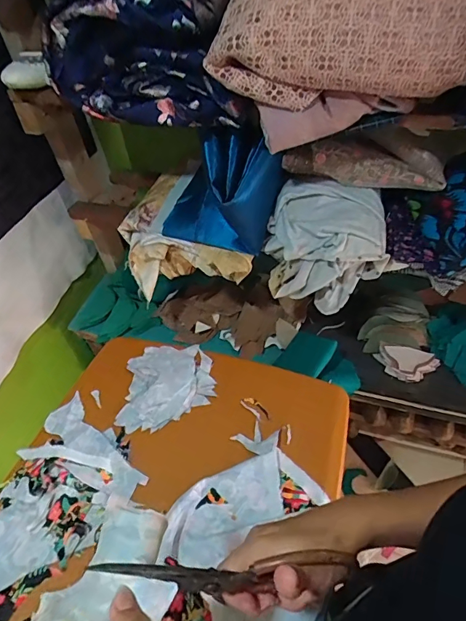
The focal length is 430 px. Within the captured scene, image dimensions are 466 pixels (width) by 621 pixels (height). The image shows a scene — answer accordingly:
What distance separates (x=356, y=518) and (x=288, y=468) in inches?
11.44

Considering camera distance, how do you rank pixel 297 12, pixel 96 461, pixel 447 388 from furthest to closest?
1. pixel 447 388
2. pixel 96 461
3. pixel 297 12

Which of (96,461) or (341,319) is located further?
(341,319)

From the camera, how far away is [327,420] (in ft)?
2.45

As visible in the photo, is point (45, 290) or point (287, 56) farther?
point (45, 290)

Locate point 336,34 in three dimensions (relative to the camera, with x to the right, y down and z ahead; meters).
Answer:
(0.116, -0.310, 0.460)

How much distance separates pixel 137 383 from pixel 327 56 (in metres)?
0.58

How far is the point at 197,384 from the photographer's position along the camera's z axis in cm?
75.3

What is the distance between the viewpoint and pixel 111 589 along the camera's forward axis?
11.42 inches

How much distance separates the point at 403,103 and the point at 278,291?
0.34 m

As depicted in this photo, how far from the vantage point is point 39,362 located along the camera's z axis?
3.646 feet

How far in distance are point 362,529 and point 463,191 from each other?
0.53m

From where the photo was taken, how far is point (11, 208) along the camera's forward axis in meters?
0.89

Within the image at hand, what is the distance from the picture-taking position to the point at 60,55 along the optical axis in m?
0.58

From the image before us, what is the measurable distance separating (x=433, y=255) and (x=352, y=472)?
898 millimetres

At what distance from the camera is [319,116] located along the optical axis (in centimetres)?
55.0

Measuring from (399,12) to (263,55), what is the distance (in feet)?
0.53

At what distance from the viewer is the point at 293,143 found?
55.6 cm

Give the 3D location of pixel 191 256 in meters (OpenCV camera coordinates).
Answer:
(-0.072, -0.096, 0.746)

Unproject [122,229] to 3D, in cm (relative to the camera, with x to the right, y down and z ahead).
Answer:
(-20.0, -14.9, 77.2)

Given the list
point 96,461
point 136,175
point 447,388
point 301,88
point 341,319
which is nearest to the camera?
point 301,88

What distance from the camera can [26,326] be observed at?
94.7 cm

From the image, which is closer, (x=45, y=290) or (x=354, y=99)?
(x=354, y=99)
